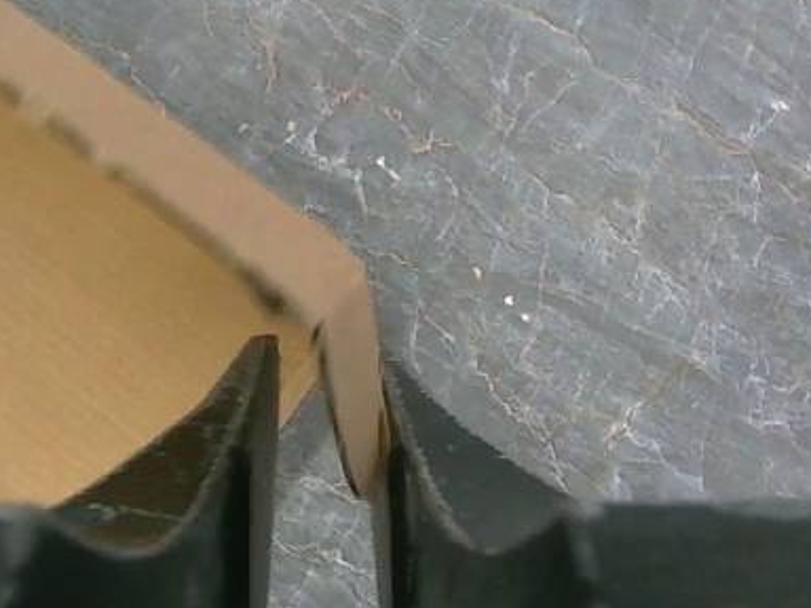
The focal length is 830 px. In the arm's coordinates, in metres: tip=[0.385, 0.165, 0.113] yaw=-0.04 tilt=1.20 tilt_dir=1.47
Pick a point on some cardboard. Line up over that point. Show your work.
Cardboard: pixel (83, 264)
Where the gripper would land: (268, 422)
Error right in the image: about -0.056 m
Error up in the image: about 0.046 m
Image right, in the arm's axes = (cos(yaw), sin(yaw)) = (cos(-0.04), sin(-0.04)) = (0.999, -0.040)
Image up, in the arm's axes = (-sin(yaw), cos(yaw)) = (0.040, 0.999)
Move = error right * image right + error up * image up = -0.056 * (0.999, -0.040) + 0.046 * (0.040, 0.999) = (-0.054, 0.048) m
Target = tip + move = (0.385, 0.165) + (-0.054, 0.048) = (0.331, 0.213) m
Distance to move = sqrt((-0.054)^2 + 0.048^2) = 0.072 m
Lined up before the move (within 0.02 m)? 0.072 >= 0.02, so no
